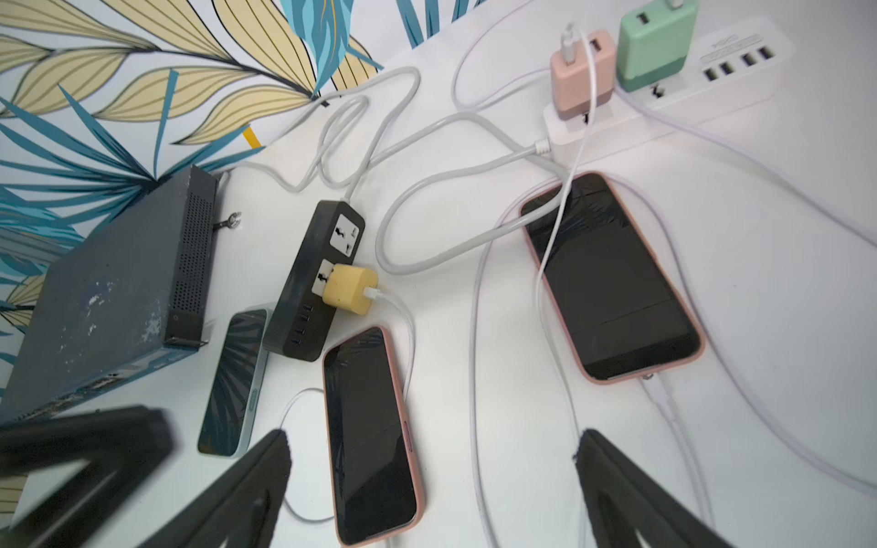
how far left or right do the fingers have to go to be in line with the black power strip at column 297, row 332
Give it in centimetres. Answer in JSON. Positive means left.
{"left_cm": 13.2}

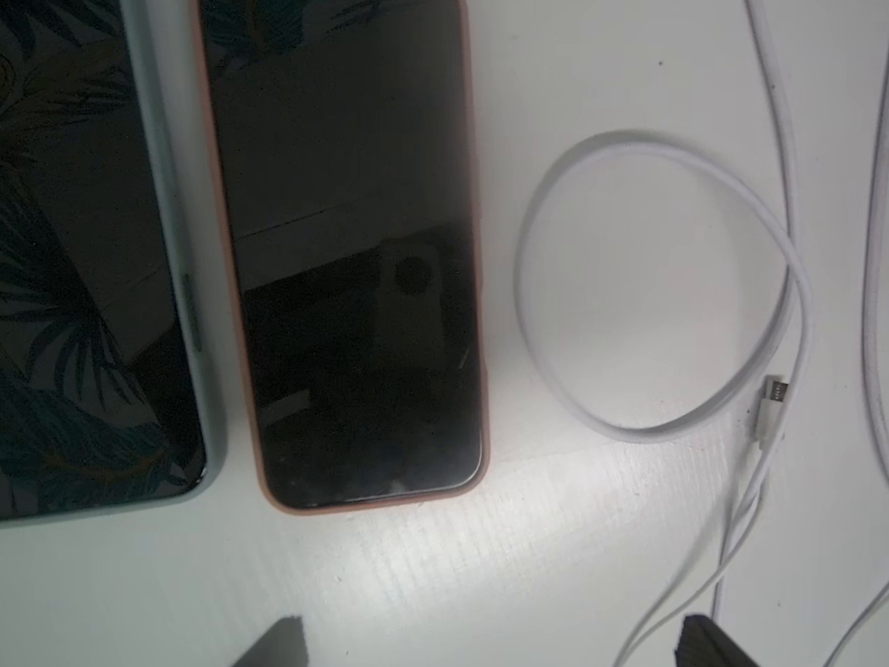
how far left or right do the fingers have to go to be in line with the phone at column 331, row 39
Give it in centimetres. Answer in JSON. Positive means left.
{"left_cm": 4.4}

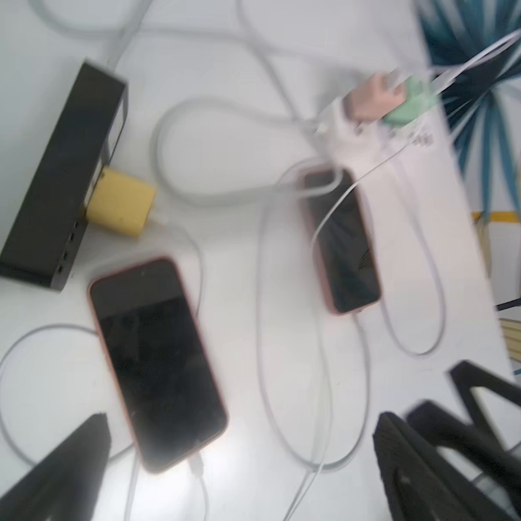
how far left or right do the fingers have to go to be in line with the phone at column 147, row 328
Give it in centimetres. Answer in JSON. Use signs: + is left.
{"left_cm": 7.5}

